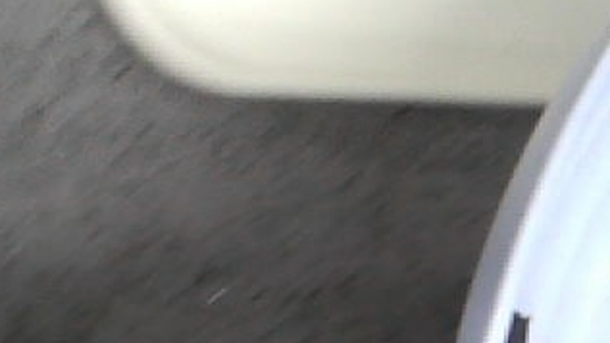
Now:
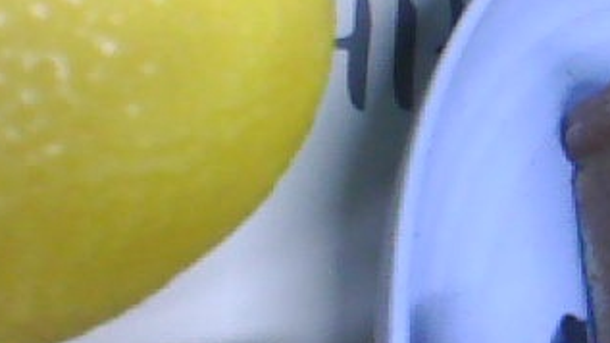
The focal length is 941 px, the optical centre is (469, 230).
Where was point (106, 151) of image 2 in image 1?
out of view
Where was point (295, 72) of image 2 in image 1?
out of view
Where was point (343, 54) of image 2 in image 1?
out of view
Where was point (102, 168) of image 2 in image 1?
out of view
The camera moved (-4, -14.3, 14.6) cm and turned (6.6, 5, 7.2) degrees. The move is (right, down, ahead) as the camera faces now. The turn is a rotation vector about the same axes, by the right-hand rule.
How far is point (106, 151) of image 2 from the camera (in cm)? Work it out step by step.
Match in image 1: out of view, so can't triangulate
Depth ≈ 9.8 cm
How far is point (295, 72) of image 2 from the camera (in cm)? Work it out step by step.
Match in image 1: out of view, so can't triangulate
Depth ≈ 11.4 cm
